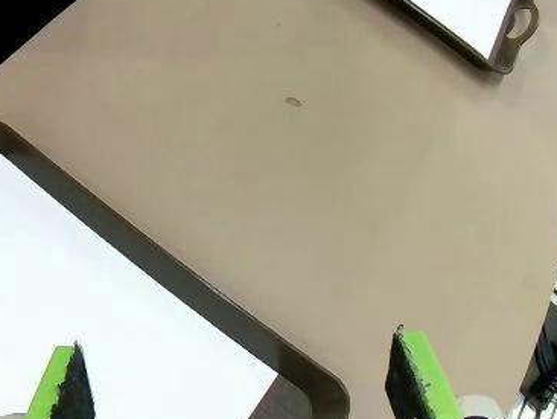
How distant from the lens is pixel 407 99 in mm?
591

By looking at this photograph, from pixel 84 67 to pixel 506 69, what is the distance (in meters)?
0.490

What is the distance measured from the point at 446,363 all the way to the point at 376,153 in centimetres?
21.8

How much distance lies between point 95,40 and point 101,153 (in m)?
0.122

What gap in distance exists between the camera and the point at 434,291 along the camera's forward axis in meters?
0.517

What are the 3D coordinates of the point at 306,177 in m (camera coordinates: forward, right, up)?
(0.513, 0.026, 0.029)

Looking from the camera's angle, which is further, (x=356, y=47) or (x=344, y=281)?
(x=356, y=47)

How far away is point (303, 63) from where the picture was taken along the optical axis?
1.843 ft

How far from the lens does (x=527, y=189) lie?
1.992ft

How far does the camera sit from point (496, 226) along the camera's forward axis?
57.2cm

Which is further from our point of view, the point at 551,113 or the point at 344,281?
the point at 551,113

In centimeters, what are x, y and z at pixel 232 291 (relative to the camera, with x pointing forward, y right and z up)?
(45.0, -3.7, -6.8)

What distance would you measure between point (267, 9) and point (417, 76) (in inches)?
7.39

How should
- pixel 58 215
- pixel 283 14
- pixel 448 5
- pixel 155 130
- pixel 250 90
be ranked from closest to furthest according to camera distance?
pixel 58 215, pixel 155 130, pixel 250 90, pixel 283 14, pixel 448 5

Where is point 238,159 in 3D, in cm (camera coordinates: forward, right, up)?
(49.6, -3.6, 4.5)

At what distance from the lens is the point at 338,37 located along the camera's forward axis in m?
0.591

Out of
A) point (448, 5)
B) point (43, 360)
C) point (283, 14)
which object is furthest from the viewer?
point (448, 5)

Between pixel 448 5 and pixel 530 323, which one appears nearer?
pixel 530 323

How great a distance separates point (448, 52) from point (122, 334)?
0.499 metres

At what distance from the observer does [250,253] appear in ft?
1.533

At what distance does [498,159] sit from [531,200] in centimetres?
6.4

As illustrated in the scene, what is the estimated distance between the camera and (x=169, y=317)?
0.421 metres

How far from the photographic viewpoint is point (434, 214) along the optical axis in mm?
548
